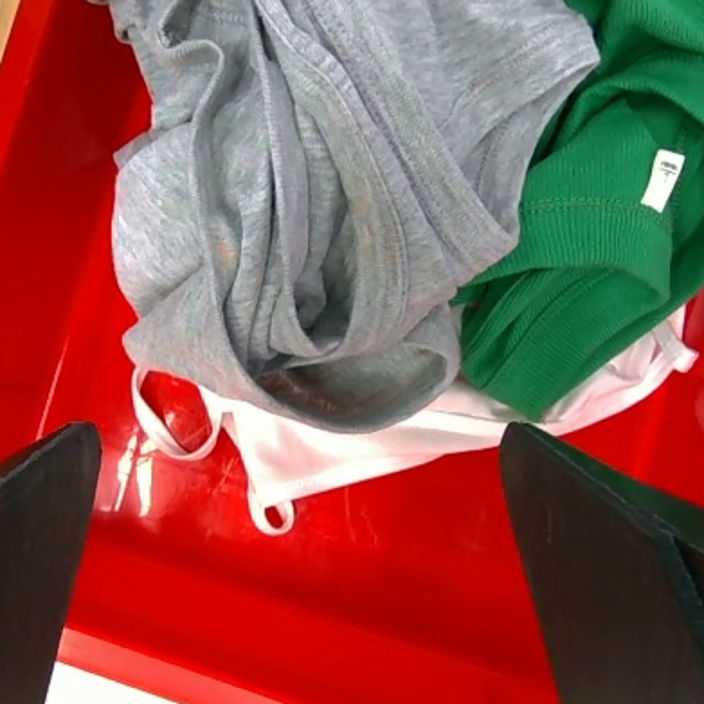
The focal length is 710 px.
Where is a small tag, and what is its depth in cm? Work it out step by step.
Pixel: (668, 162)
Edges: (653, 208), (672, 152)
Size in pixels = √((672 - 653)² + (208 - 152)²) = 59 px
Physical size ≈ 1.9 cm
Depth = focal length · physical size / size in pixels = 710 · 1.9 / 59 = 22.9 cm
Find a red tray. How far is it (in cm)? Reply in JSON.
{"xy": [368, 638], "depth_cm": 28.3}
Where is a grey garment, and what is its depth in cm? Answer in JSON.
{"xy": [357, 72], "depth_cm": 17.9}
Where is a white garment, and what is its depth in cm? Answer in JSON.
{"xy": [296, 460], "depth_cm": 28.6}
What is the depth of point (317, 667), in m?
0.251
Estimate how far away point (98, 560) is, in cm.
29.0
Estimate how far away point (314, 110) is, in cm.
17.9
